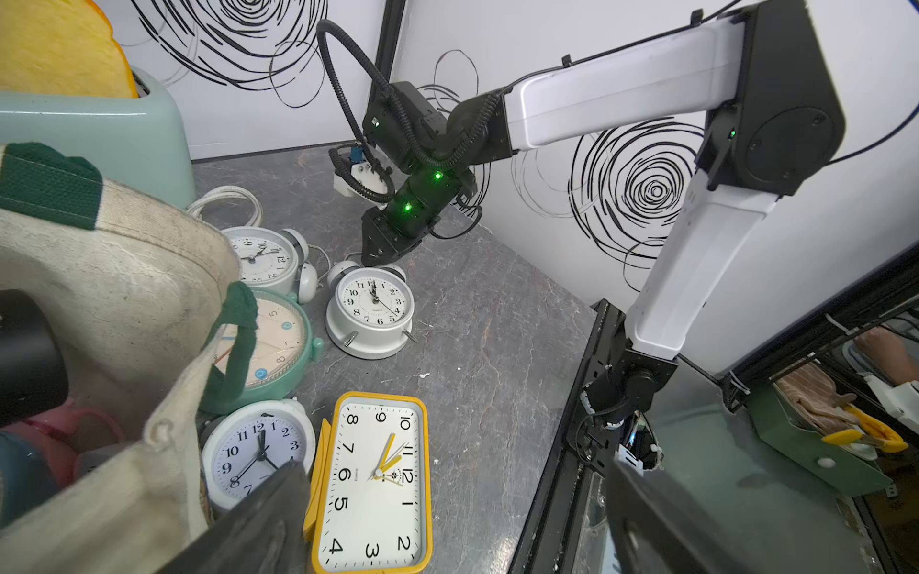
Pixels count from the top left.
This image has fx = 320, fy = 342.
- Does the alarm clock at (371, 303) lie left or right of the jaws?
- Left.
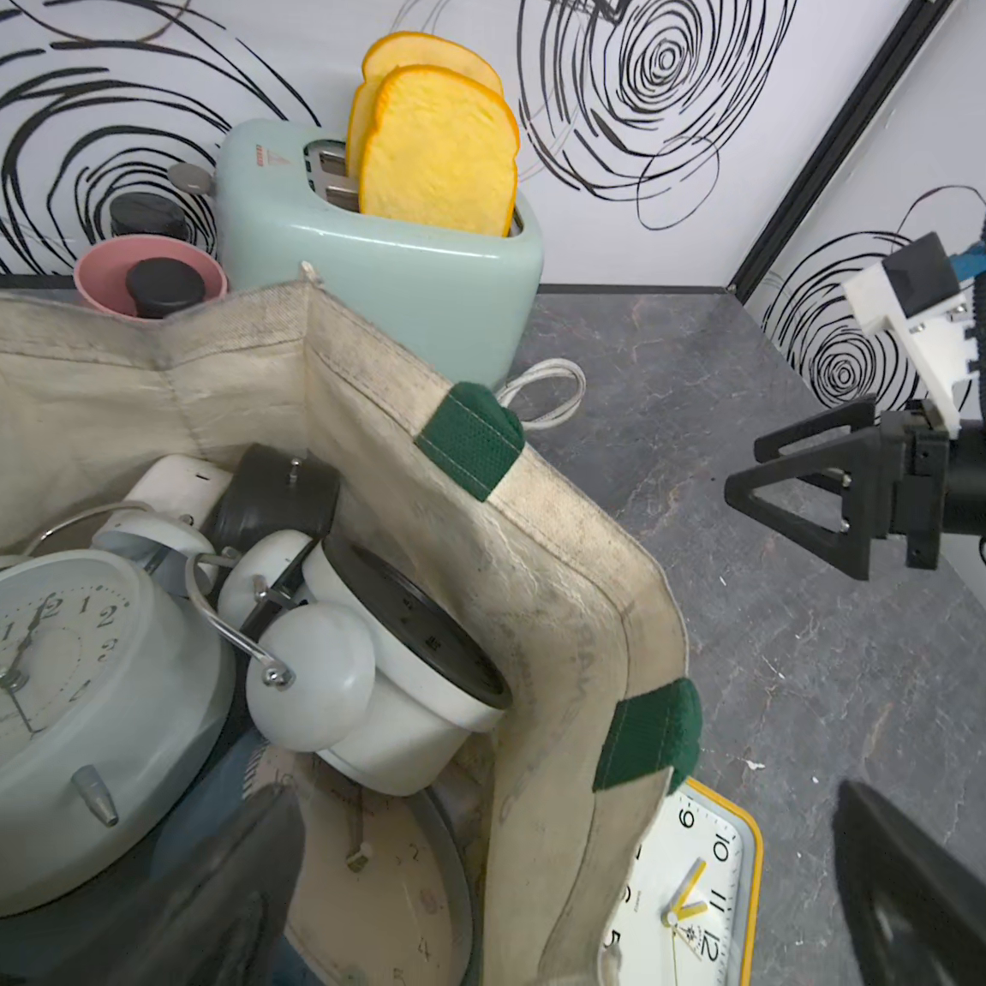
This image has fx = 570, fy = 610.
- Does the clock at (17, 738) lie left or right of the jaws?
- Left.
